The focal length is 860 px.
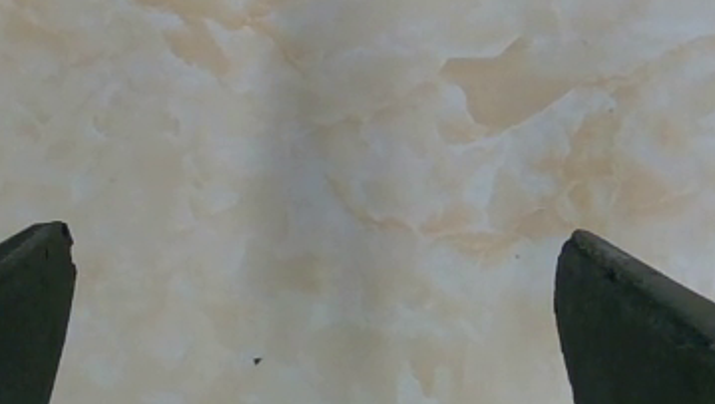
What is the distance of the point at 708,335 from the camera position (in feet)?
0.33

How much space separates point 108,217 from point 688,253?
207 mm

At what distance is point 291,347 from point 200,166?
75 mm

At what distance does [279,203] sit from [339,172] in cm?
2.5

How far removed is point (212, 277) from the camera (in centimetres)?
32.0

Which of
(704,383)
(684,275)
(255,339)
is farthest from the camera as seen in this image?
(255,339)

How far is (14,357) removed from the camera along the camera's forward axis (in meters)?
0.12

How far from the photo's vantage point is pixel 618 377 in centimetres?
12.2

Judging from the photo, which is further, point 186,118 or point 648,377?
point 186,118

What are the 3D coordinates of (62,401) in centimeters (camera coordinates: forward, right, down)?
(33.3, -11.5, 7.7)

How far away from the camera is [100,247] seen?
1.076ft

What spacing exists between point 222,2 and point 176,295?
0.364ft

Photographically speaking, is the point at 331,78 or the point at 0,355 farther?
the point at 331,78

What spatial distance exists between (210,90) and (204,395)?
0.11 m

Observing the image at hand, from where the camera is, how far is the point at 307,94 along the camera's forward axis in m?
0.31

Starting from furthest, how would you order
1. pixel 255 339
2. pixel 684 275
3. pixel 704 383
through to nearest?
pixel 255 339 → pixel 684 275 → pixel 704 383

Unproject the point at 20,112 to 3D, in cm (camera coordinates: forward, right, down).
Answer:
(33.3, -13.4, -3.6)

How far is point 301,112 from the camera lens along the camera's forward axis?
0.31m

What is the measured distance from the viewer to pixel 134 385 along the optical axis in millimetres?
327

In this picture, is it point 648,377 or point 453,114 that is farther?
point 453,114

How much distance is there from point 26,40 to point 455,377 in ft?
0.68

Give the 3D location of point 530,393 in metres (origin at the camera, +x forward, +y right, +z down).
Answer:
(0.300, 0.058, 0.064)

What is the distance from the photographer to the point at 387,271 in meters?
0.31
